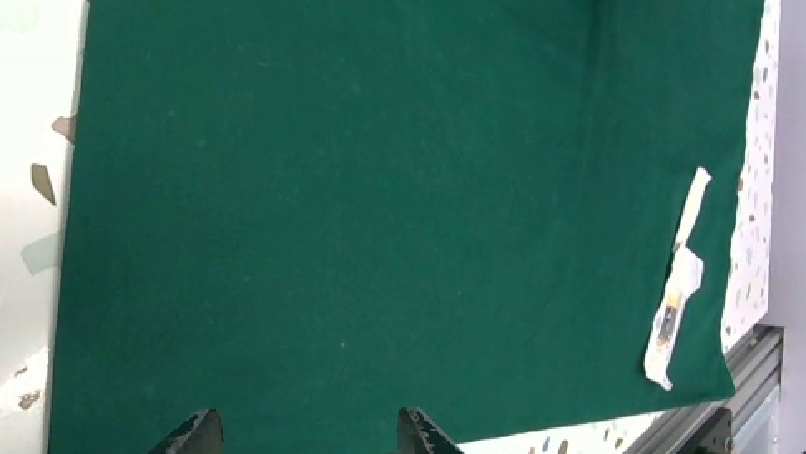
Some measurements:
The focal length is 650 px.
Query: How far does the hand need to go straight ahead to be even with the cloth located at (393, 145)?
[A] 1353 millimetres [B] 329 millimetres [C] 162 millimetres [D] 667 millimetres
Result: C
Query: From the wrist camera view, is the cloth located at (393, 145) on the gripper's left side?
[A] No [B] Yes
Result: A
